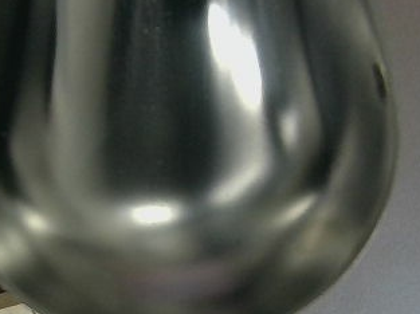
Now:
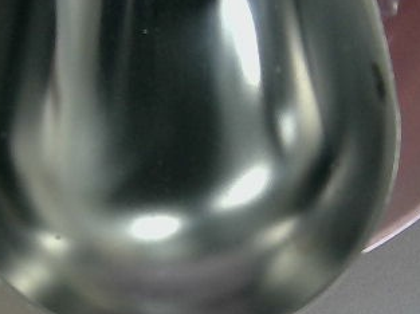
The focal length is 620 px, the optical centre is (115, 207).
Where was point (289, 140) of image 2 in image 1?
moved
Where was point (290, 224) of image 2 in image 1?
moved
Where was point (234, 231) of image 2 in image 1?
moved
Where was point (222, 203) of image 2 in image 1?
moved
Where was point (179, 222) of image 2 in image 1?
moved
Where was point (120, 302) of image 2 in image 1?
moved
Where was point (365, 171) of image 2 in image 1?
on the gripper
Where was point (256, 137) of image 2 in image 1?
moved
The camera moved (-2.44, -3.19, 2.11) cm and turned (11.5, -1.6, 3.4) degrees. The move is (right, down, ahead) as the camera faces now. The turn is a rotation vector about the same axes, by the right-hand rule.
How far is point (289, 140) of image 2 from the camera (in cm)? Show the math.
Match in image 1: it moved, so can't triangulate
Depth: about 14.7 cm
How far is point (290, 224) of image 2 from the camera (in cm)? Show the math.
Match in image 1: it moved, so can't triangulate
Depth: about 14.1 cm
